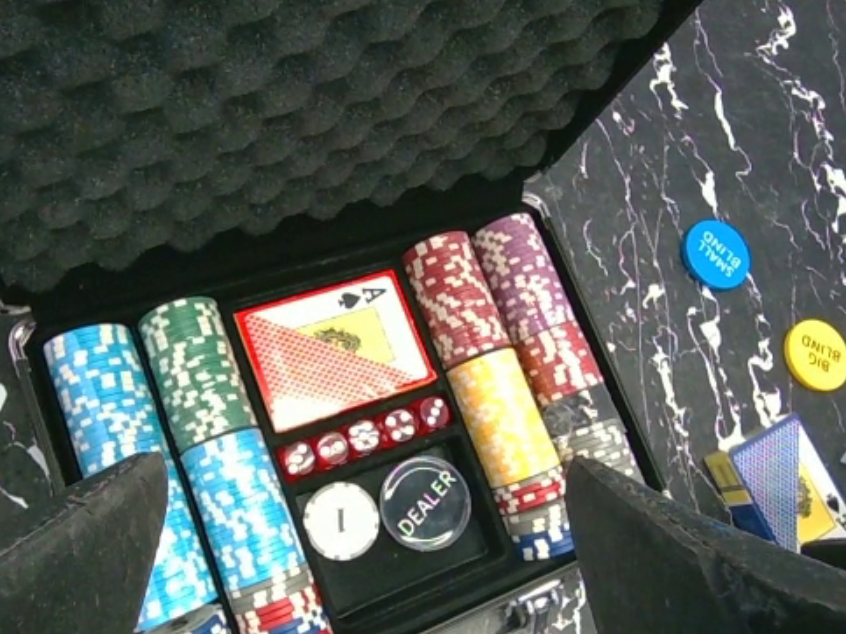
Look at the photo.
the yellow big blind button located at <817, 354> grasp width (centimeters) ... 5
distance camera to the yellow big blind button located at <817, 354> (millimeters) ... 469
